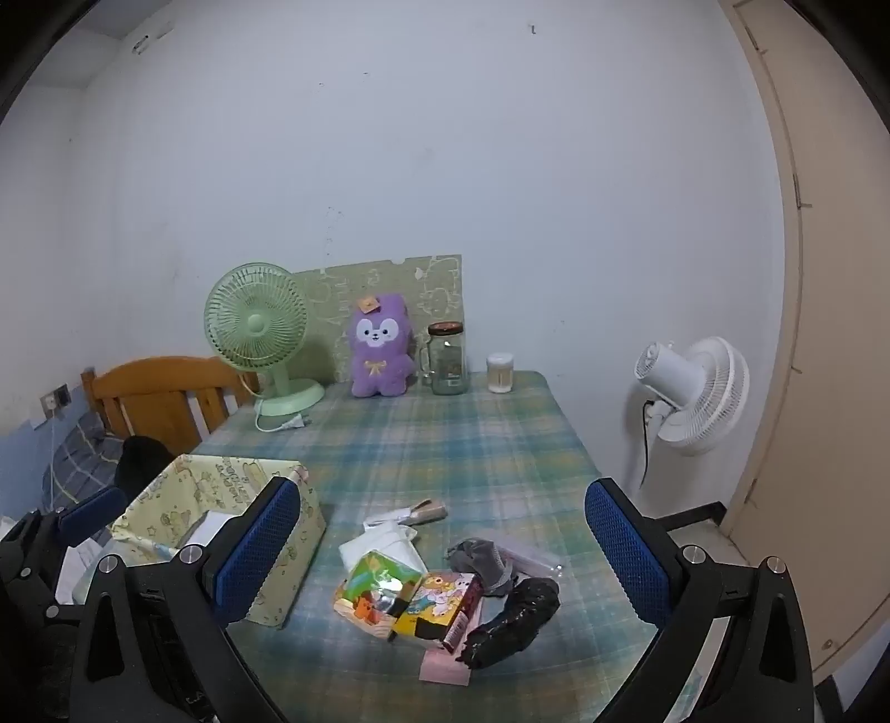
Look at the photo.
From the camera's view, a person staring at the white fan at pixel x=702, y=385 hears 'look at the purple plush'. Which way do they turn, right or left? left
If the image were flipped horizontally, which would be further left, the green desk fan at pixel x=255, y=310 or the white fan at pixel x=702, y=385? the white fan
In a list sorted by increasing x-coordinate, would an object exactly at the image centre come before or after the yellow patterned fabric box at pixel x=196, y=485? after
